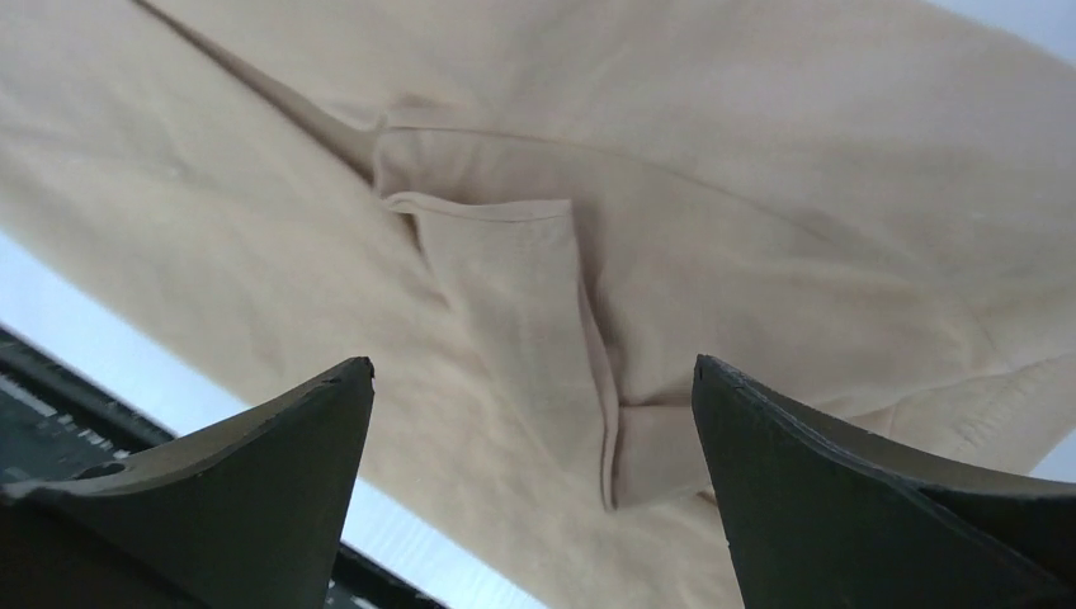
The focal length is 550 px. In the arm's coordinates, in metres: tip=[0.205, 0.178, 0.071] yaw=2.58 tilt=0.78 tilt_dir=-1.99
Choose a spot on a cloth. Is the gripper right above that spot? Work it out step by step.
Cloth: at (524, 197)
Spot straight below the gripper: (555, 332)
Offset right in the image ≈ -0.012 m
Offset up in the image ≈ 0.051 m
Image right, in the arm's axes = (cos(yaw), sin(yaw)) = (cos(2.58), sin(2.58)) = (-0.846, 0.533)
Image up, in the arm's axes = (-sin(yaw), cos(yaw)) = (-0.533, -0.846)
Move = offset right × image right + offset up × image up = -0.012 × (-0.846, 0.533) + 0.051 × (-0.533, -0.846) = (-0.017, -0.050) m
Goal = tip + move = (0.205, 0.178) + (-0.017, -0.050) = (0.188, 0.128) m
Distance to move = √((-0.017)² + (-0.050)²) = 0.053 m
Lined up (within 0.02 m)? 0.053 ≥ 0.02, so no
